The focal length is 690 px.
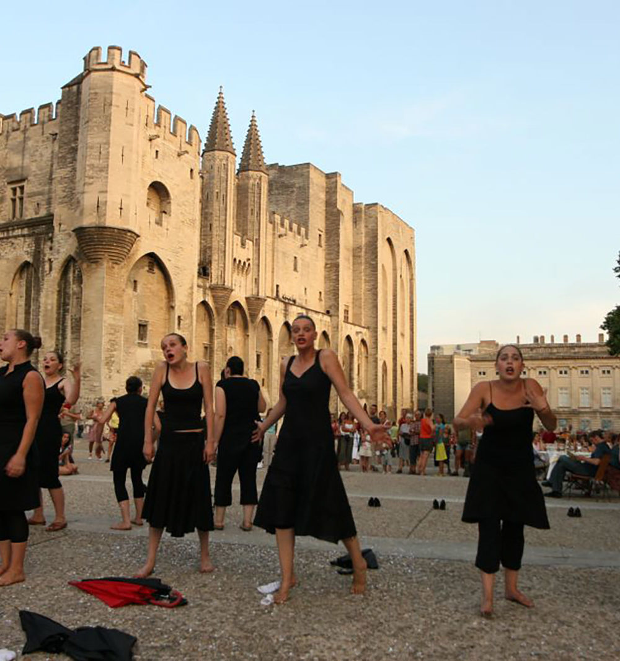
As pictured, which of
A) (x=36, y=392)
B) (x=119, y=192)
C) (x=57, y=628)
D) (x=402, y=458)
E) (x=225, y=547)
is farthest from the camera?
(x=119, y=192)

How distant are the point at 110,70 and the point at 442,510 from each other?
26.3 meters

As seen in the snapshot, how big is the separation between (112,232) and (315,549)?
2404 centimetres

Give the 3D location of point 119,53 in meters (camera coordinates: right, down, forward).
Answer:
(-8.14, -11.82, 29.42)

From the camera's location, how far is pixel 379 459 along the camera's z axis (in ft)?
74.2

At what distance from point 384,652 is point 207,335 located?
32.7 m

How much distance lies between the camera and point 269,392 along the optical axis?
1598 inches

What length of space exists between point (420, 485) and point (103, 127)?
22.2 meters

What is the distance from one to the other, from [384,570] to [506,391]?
6.00 ft

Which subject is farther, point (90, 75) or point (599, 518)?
point (90, 75)

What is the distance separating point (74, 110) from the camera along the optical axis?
3073cm

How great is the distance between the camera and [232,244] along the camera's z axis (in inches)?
1454

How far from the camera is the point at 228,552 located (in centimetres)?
614

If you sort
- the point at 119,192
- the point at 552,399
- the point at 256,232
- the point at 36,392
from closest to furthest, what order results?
the point at 36,392
the point at 119,192
the point at 256,232
the point at 552,399

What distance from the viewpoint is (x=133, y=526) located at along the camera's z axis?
740 centimetres

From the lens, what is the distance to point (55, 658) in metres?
3.60

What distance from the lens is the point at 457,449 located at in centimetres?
1767

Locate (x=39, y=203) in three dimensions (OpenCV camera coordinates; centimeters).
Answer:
(-1238, -584, 3159)

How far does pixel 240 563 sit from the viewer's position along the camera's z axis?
5.70 metres

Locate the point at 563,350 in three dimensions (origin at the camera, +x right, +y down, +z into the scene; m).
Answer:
(26.15, 2.02, 71.12)

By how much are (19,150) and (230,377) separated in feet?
98.0

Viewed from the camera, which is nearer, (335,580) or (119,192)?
(335,580)

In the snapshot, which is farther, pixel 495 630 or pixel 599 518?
pixel 599 518
